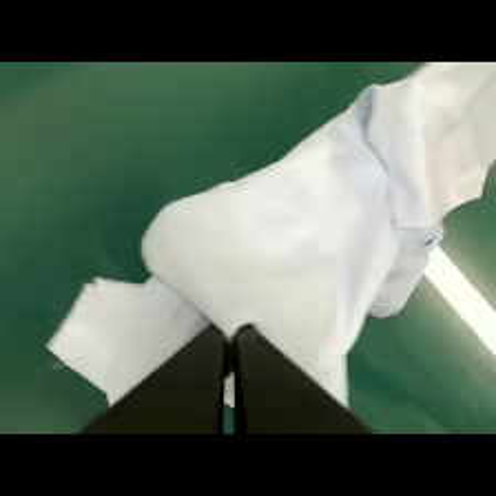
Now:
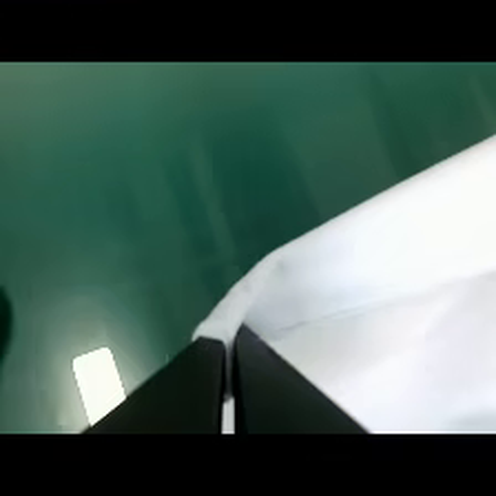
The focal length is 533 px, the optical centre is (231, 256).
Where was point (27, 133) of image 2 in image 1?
out of view
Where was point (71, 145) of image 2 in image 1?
out of view
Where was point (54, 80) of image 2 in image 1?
out of view
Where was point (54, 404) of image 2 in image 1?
out of view
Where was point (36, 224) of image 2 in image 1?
out of view
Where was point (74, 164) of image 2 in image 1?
out of view
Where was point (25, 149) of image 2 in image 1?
out of view
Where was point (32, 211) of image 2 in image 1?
out of view
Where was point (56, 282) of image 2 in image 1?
out of view
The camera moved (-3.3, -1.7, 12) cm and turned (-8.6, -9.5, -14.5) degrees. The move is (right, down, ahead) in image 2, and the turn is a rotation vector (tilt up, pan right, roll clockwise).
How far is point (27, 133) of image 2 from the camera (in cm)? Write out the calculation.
Match in image 1: out of view, so can't triangulate
Depth by eye ≈ 52.0 cm
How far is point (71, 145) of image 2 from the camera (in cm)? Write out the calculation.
Match in image 1: out of view, so can't triangulate
Depth by eye ≈ 52.1 cm
